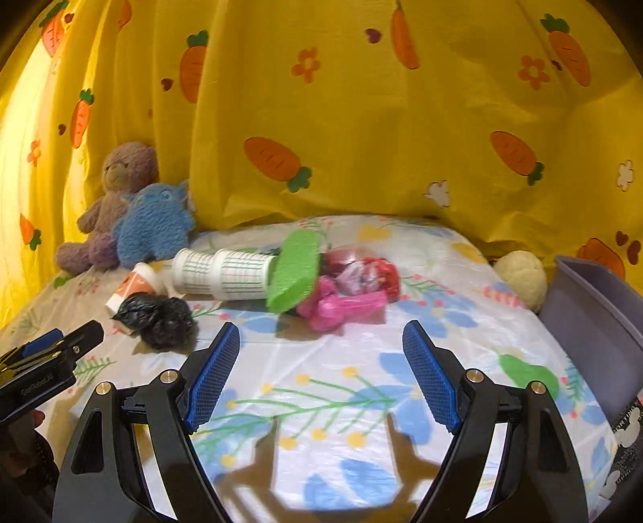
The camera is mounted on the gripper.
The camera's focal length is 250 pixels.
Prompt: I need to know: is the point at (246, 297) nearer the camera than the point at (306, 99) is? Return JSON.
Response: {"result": true}

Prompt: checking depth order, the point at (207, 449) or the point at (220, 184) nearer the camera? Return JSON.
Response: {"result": "point at (207, 449)"}

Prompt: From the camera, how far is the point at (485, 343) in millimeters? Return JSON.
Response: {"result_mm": 218}

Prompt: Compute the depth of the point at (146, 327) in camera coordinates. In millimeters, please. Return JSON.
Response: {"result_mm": 215}

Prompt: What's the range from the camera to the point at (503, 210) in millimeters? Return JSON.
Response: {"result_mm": 466}

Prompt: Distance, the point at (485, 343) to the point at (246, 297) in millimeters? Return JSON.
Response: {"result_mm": 284}

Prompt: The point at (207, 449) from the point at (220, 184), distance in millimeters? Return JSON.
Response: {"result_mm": 440}

